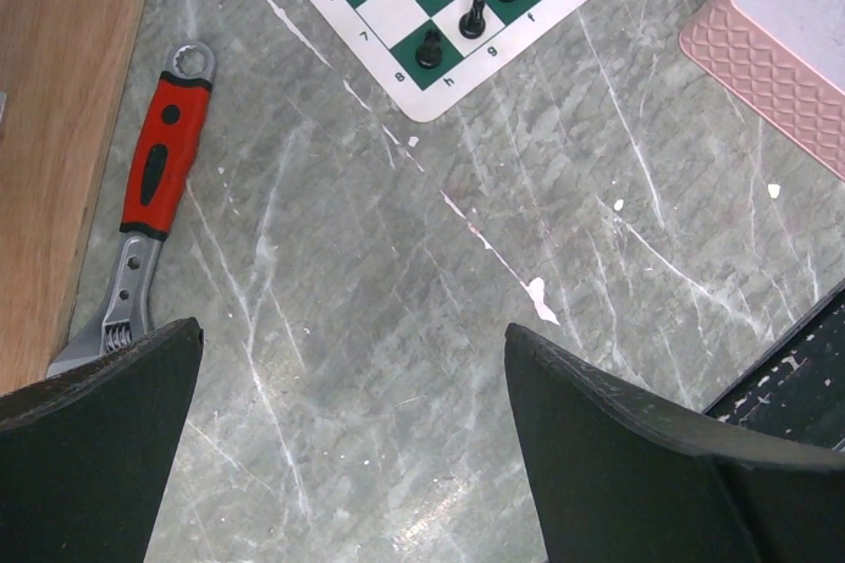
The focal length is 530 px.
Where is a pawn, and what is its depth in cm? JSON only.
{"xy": [429, 50], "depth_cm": 35.3}
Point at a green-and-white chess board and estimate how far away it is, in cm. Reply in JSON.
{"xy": [382, 10], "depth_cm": 35.9}
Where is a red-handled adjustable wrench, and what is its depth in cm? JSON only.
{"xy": [170, 134], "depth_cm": 33.5}
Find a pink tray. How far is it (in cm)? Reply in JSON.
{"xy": [821, 117], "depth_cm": 32.6}
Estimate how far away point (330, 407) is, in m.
0.332
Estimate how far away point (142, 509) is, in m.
0.114
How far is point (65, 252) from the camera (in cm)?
32.8
